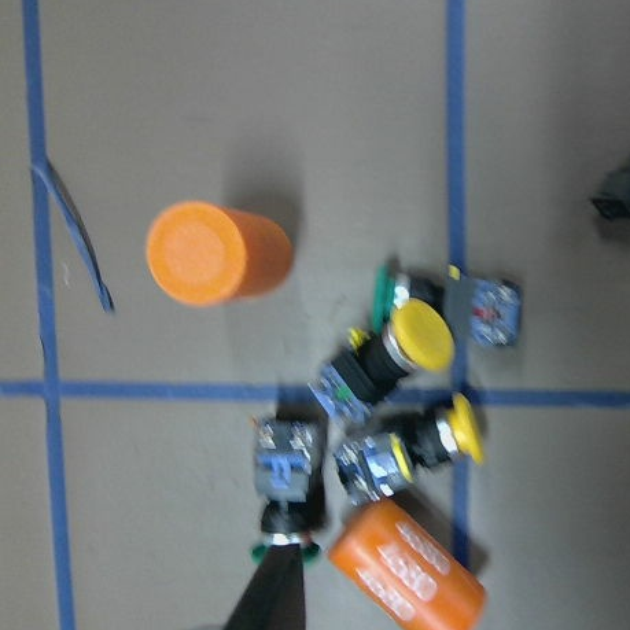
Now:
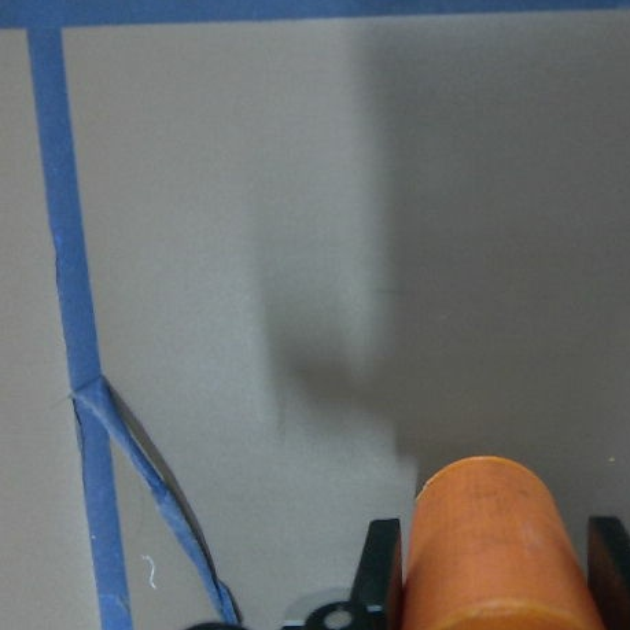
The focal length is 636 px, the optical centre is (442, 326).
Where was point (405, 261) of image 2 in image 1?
[212, 101]
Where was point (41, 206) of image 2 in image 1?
[22, 61]
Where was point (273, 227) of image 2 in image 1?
[141, 78]
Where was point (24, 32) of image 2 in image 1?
out of view
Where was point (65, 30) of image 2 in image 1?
out of view
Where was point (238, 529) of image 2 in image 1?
[114, 251]
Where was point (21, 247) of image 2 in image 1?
[10, 83]
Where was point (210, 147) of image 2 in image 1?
[110, 33]
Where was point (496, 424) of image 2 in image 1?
[260, 200]
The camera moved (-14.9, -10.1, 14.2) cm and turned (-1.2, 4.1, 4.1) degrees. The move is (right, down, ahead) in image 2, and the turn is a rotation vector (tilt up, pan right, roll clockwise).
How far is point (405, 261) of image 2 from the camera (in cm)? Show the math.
In image 1: (212, 101)
Lens distortion: small
Without the rotation = (212, 101) rotated by (1.2, -4.1, -4.1) degrees = (140, 98)
Disparity in x = 140 - 405 = -265 px
Pixels from centre = 140 - 442 = -302 px
Depth = (focal length × move right - pixels from centre × move ahead) / disparity = (636 × (-14.9) - (-302) × 14.2) / (-265) = (-9476.4 - (-4288.4)) / (-265) = -5188 / (-265) = 19.6 cm
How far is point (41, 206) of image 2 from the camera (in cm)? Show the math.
In image 1: (22, 61)
Lens distortion: small
Without the rotation = (22, 61) rotated by (1.2, -4.1, -4.1) degrees = (-71, 65)
Disparity in y = 65 - 206 = -141 px
Pixels from centre = 65 - 326 = -261 px
Depth = (focal length × move down - pixels from centre × move ahead) / disparity = (636 × (-10.1) - (-261) × 14.2) / (-141) = (-6423.6 - (-3706.2)) / (-141) = -2717.4 / (-141) = 19.3 cm
